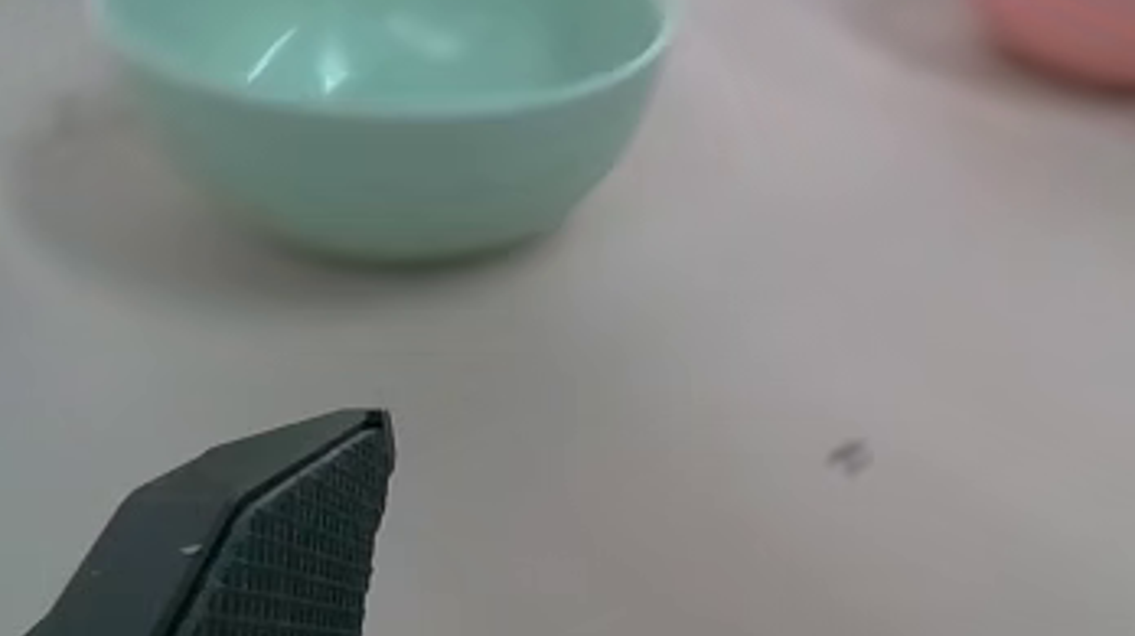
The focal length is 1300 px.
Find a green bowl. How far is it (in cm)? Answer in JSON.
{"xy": [383, 76], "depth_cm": 36.6}
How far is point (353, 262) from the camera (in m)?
0.31
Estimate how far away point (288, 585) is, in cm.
8.1
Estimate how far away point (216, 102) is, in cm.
26.8
